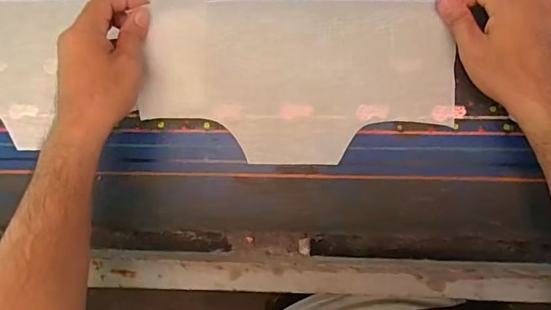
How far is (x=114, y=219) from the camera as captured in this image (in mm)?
518

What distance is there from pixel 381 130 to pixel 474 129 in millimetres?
95

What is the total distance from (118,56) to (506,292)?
1.486 feet

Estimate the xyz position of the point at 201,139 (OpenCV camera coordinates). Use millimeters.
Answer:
(-79, -17, 479)

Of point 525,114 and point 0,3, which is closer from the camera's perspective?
point 525,114

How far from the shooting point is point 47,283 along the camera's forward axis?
35.0 centimetres

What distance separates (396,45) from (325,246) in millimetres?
248

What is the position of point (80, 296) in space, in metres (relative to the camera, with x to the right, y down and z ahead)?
(-0.166, 0.121, 0.381)

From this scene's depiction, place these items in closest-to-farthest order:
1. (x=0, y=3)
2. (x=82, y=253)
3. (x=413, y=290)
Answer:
(x=82, y=253) → (x=413, y=290) → (x=0, y=3)

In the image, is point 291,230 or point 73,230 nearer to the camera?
point 73,230

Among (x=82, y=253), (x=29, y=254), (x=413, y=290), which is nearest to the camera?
(x=29, y=254)

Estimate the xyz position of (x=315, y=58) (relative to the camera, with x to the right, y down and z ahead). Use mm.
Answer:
(43, -101, 456)

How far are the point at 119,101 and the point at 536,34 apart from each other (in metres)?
0.38

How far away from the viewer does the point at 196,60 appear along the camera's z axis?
0.47m

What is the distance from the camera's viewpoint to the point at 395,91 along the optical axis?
45.3 centimetres

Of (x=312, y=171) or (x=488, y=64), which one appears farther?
(x=312, y=171)

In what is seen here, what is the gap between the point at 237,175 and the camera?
1.557 feet

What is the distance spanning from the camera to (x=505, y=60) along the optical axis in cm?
38.1

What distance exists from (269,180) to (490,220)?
0.24 meters

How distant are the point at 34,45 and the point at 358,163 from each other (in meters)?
0.40

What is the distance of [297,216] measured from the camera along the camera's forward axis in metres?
0.47

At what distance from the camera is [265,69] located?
0.47 meters

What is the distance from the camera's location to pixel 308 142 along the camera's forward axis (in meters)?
0.46
